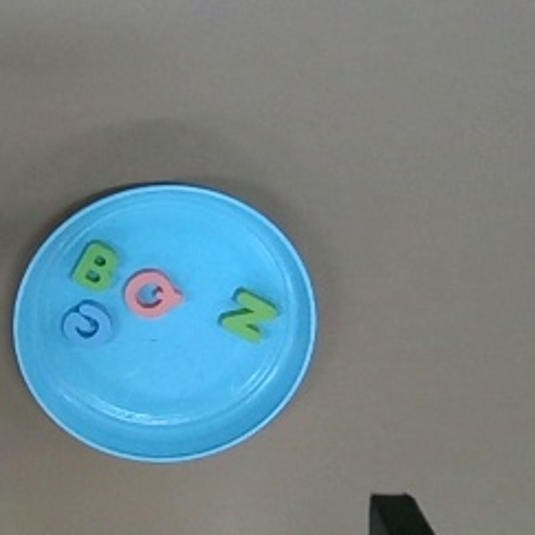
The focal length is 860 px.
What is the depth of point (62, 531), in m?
0.624
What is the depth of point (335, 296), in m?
0.583
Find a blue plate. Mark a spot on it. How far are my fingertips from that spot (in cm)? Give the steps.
Where the fingertips would meet: pixel (118, 511), depth ≈ 16.4 cm
Blue plate: pixel (166, 302), depth ≈ 56.6 cm
Ahead = object depth - fingertip depth = 56.6 - 16.4 = 40.2 cm
Right of the fingertips ≈ 0.5 cm
Down from the fingertips ≈ 0.7 cm
Distance = √(ahead² + right² + down²) = √(40.2² + 0.5² + 0.7²) = 40.2 cm
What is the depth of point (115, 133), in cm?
54.1
